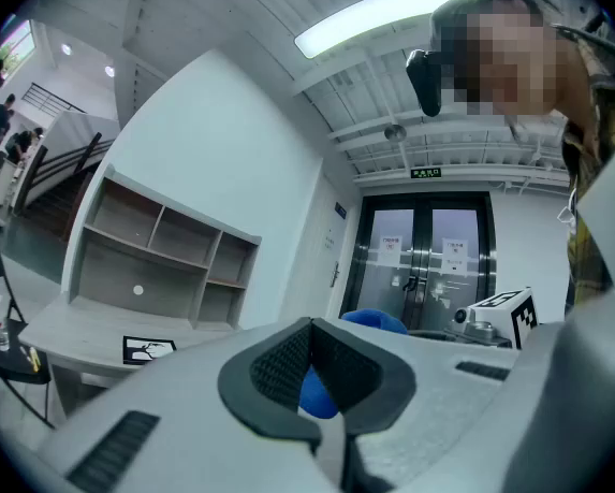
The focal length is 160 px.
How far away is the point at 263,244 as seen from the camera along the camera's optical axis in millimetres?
1199

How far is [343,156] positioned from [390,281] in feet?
6.271

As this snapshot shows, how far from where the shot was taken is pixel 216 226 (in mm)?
799

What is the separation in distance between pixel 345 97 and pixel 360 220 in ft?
5.871

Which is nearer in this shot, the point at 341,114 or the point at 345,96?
the point at 345,96

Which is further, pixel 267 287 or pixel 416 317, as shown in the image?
pixel 416 317

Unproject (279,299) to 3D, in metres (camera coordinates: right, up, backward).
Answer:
(-0.242, -0.457, -1.361)

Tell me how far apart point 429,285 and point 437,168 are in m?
1.467

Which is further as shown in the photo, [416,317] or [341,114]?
[416,317]

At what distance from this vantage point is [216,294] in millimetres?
934

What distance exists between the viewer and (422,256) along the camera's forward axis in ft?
6.475

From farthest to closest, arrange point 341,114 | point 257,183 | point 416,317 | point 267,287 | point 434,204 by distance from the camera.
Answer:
point 434,204, point 416,317, point 341,114, point 267,287, point 257,183

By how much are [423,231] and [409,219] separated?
286 millimetres

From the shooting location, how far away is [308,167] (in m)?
1.504

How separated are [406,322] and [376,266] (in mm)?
904

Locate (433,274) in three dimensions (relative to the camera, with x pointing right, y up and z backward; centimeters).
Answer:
(167.8, -38.4, -182.9)

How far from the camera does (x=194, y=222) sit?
812 millimetres

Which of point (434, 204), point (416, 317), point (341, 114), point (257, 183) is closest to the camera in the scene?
point (257, 183)

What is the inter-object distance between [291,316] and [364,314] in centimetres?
153.2

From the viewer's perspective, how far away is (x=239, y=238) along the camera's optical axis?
948mm

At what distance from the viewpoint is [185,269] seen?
77.6 centimetres

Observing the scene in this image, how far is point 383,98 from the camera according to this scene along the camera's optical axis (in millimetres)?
1037

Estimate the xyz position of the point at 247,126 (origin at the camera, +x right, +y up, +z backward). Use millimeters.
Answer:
(-438, 863, -968)
